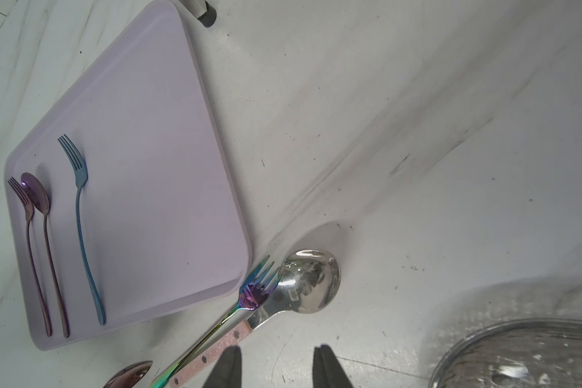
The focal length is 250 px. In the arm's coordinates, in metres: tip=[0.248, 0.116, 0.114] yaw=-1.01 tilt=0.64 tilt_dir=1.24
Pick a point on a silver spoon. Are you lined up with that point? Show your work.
Silver spoon: at (308, 284)
Where the gripper would land if lowered vertically: (334, 298)
Offset right in the picture ≈ -0.016 m
Offset up in the picture ≈ 0.009 m
Picture right, in the arm's axes = (cos(yaw), sin(yaw)) = (cos(-1.01), sin(-1.01)) = (0.532, -0.847)
Picture up, in the arm's axes = (-sin(yaw), cos(yaw)) = (0.847, 0.532)
Move = offset right × picture right + offset up × picture up = -0.016 × (0.532, -0.847) + 0.009 × (0.847, 0.532) = (-0.001, 0.018) m
Target = tip + move = (0.248, 0.116) + (-0.001, 0.018) = (0.247, 0.134) m
Length of the move = √((-0.001)² + 0.018²) = 0.018 m
Lined up (within 0.02 m)? 0.018 < 0.02, so yes
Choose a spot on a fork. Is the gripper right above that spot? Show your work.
Fork: at (76, 159)
Where the gripper would land if lowered vertically: (334, 298)
Offset right in the picture ≈ -0.322 m
Offset up in the picture ≈ 0.117 m
Picture right, in the arm's axes = (cos(yaw), sin(yaw)) = (cos(-1.01), sin(-1.01)) = (0.532, -0.847)
Picture up, in the arm's axes = (-sin(yaw), cos(yaw)) = (0.847, 0.532)
Move = offset right × picture right + offset up × picture up = -0.322 × (0.532, -0.847) + 0.117 × (0.847, 0.532) = (-0.072, 0.335) m
Target = tip + move = (0.248, 0.116) + (-0.072, 0.335) = (0.176, 0.451) m
Length of the move = √((-0.072)² + 0.335²) = 0.343 m
Lined up (within 0.02 m)? 0.343 ≥ 0.02, so no
